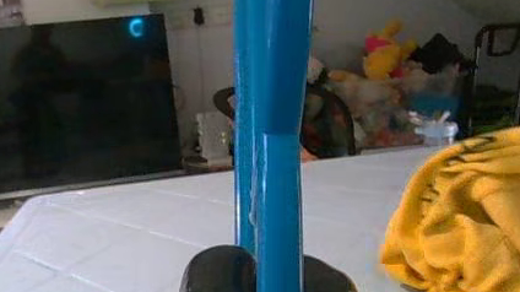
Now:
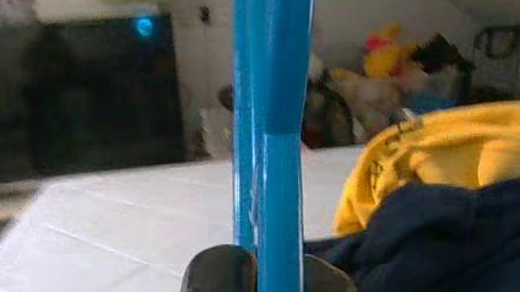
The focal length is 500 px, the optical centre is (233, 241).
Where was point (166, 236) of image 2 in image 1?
[160, 264]
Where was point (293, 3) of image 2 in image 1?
on the gripper
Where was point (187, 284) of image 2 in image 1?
on the gripper
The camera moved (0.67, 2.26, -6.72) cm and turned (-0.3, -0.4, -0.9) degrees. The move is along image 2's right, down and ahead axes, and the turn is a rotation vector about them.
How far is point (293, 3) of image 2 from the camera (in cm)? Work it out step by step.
In image 1: it moves with the camera, so can't triangulate
Depth by eye: about 7.1 cm
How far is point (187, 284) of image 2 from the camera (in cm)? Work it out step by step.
In image 1: it moves with the camera, so can't triangulate
Depth by eye: about 8.5 cm
